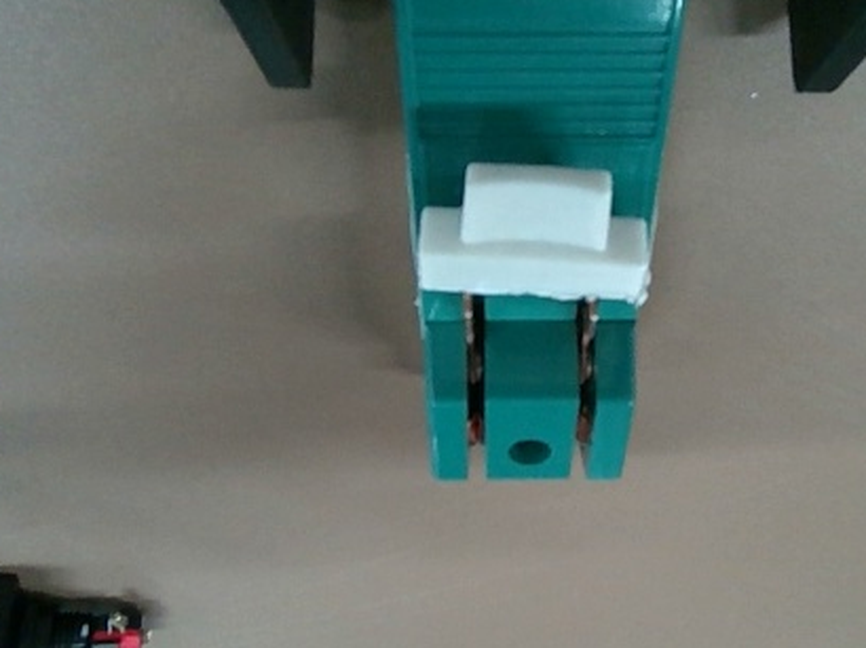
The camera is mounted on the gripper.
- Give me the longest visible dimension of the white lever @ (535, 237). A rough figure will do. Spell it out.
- Four centimetres.
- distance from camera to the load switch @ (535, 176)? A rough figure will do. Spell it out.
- Thirteen centimetres.
